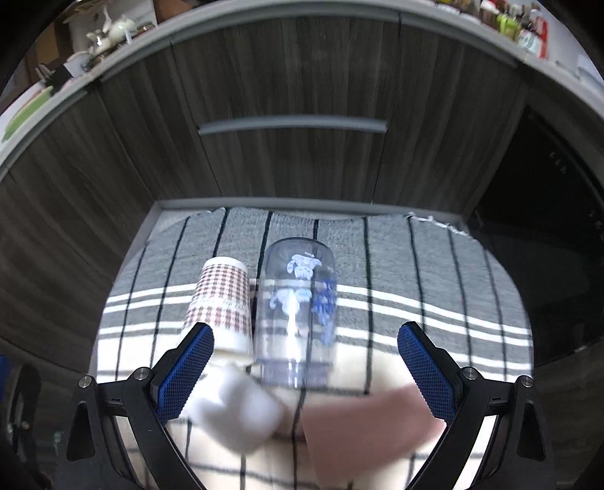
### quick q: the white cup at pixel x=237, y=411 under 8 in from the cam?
Yes

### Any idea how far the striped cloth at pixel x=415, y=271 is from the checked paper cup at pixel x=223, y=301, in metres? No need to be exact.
I'd say 0.20 m.

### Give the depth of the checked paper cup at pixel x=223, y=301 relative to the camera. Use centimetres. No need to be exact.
The checked paper cup at pixel x=223, y=301 sits about 18 cm away.

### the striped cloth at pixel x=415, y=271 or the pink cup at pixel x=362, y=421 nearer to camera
That's the pink cup.

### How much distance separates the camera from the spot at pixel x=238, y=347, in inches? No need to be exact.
I'd estimate 6 in.

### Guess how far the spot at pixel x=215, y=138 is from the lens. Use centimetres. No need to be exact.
It's roughly 63 cm from the lens.

